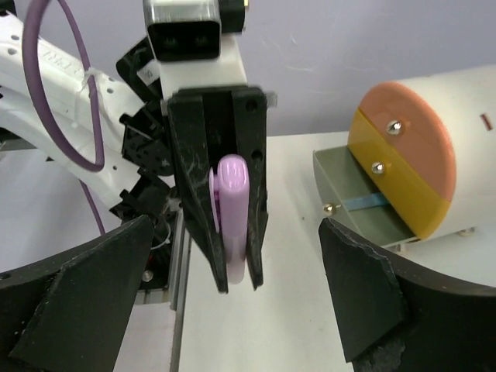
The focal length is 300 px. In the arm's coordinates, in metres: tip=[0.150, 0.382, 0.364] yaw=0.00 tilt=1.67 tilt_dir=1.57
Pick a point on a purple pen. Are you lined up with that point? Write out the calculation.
Purple pen: pixel (229, 185)
Spot straight below the gripper: (235, 224)
Gap right in the picture ≈ -0.001 m
Gap up in the picture ≈ 0.005 m
Picture right, in the arm's axes = (cos(yaw), sin(yaw)) = (cos(0.00), sin(0.00)) = (1.000, 0.000)
Picture up, in the arm's axes = (-sin(yaw), cos(yaw)) = (0.000, 1.000)
Move = gap right × picture right + gap up × picture up = -0.001 × (1.000, 0.000) + 0.005 × (0.000, 1.000) = (-0.001, 0.005) m
New position = tip + move = (0.150, 0.382) + (-0.001, 0.005) = (0.149, 0.387) m
Length of the move = √((-0.001)² + 0.005²) = 0.005 m
Lined up (within 0.02 m)? 0.005 < 0.02, so yes
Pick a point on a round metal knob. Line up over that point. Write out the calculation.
Round metal knob: pixel (395, 127)
Spot straight below the gripper: (235, 224)
Gap right in the picture ≈ 0.194 m
Gap up in the picture ≈ 0.248 m
Picture right, in the arm's axes = (cos(yaw), sin(yaw)) = (cos(0.00), sin(0.00)) = (1.000, 0.000)
Picture up, in the arm's axes = (-sin(yaw), cos(yaw)) = (0.000, 1.000)
Move = gap right × picture right + gap up × picture up = 0.194 × (1.000, 0.000) + 0.248 × (0.000, 1.000) = (0.194, 0.248) m
New position = tip + move = (0.150, 0.382) + (0.194, 0.248) = (0.344, 0.630) m
Length of the move = √(0.194² + 0.248²) = 0.315 m
Lined up before the move (within 0.02 m)? 0.315 ≥ 0.02, so no
